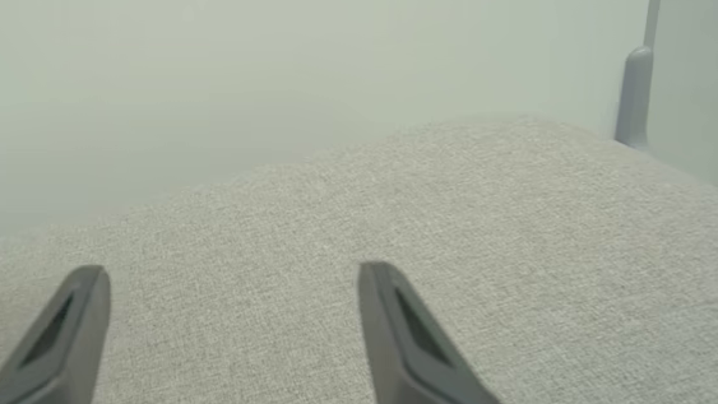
Out of the spot at pixel (211, 28) and the spot at pixel (434, 196), which is closer in?
the spot at pixel (434, 196)
how far away is the spot at pixel (380, 130) from the camera in this shot
A rough figure will do.
approx. 867 millimetres
Depth of the spot at pixel (422, 163) from the viewer? A rough figure will do.
approx. 461 millimetres
What depth would a depth sensor at the camera report for the spot at pixel (140, 371)? A rough figure will do.
approx. 283 millimetres
